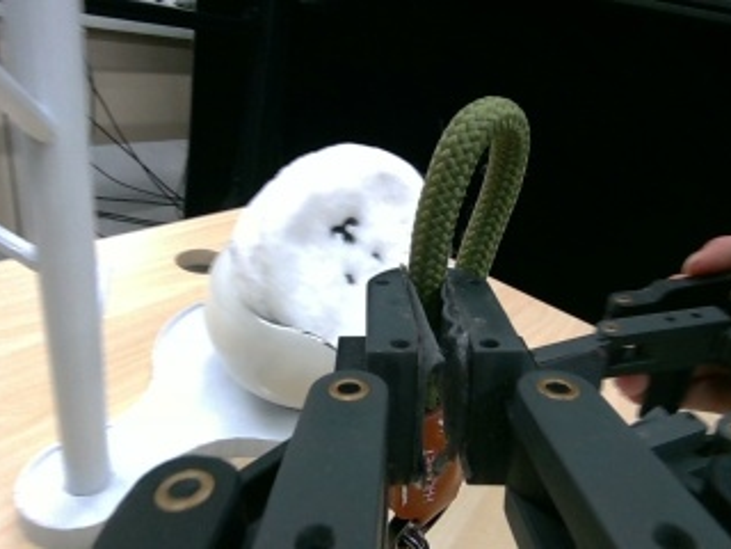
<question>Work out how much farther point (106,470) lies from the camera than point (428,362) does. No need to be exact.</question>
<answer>0.16 meters</answer>
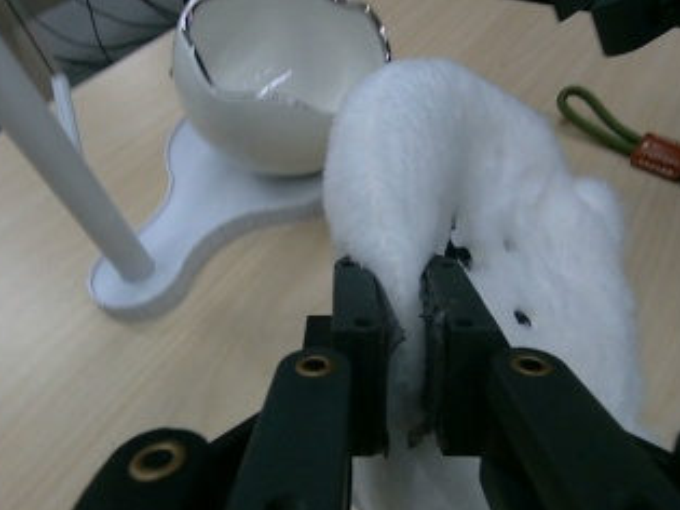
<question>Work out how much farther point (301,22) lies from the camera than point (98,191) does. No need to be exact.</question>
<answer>0.07 meters</answer>
